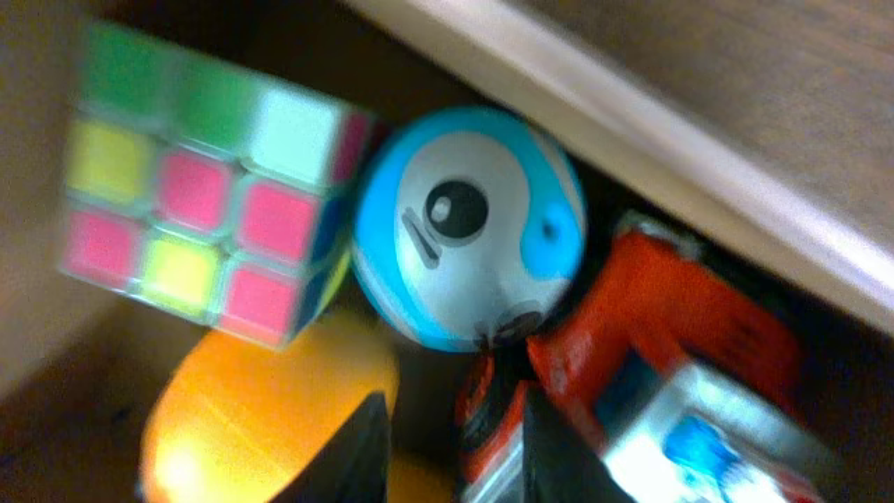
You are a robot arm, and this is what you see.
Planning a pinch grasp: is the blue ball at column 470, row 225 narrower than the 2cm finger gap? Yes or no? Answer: no
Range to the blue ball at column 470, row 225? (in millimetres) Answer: 94
